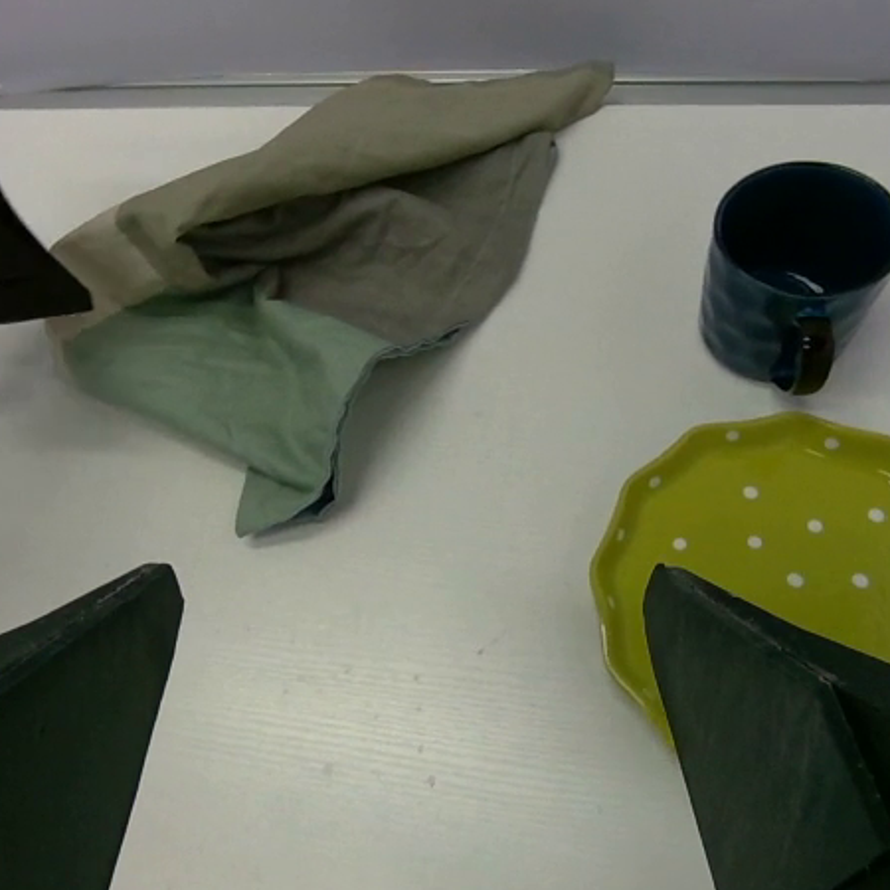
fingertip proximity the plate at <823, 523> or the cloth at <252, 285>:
The plate
